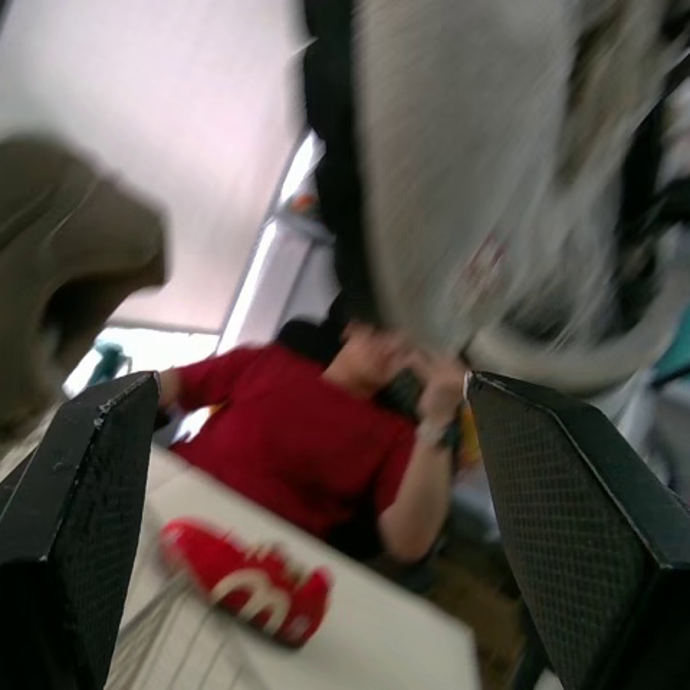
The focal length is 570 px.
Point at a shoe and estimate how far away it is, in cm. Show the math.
Position in the image: (255, 582)
Opposite edges: (159, 538), (323, 615)
Apparent size = sqrt((323 - 159)**2 + (615 - 538)**2) = 181 px
Physical size ~ 15.7 cm
Distance from the camera = focal length * physical size / apparent size = 570 * 15.7 / 181 = 49.4 cm
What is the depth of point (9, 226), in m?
0.191
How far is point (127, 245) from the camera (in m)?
0.208
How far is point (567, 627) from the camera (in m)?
0.070
